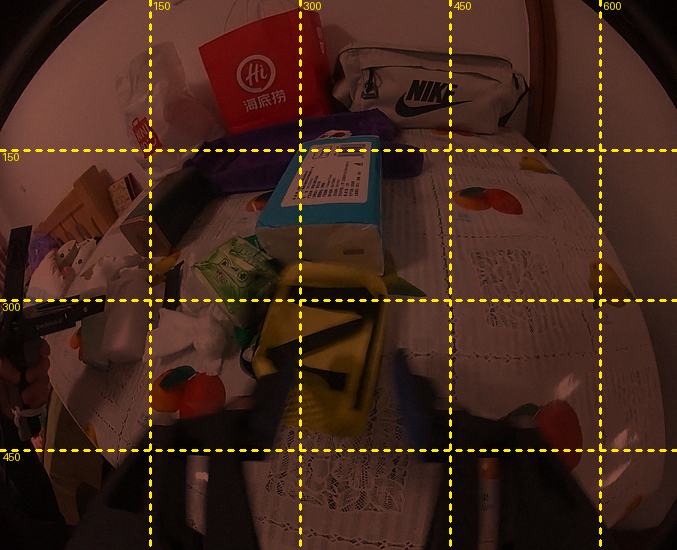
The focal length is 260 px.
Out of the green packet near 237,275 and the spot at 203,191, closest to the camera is the green packet near 237,275.
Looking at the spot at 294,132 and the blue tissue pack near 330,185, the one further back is the spot at 294,132.
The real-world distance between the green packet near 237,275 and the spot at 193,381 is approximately 9.0 cm.
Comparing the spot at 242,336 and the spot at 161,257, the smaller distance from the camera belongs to the spot at 242,336.
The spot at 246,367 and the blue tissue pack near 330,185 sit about 14.6 cm from each other.
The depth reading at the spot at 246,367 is 16.6 cm.
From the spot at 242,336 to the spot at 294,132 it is 41.6 cm.
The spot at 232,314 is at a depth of 17.1 cm.
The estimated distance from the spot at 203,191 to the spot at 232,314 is 24.9 cm.
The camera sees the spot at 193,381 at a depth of 16.6 cm.
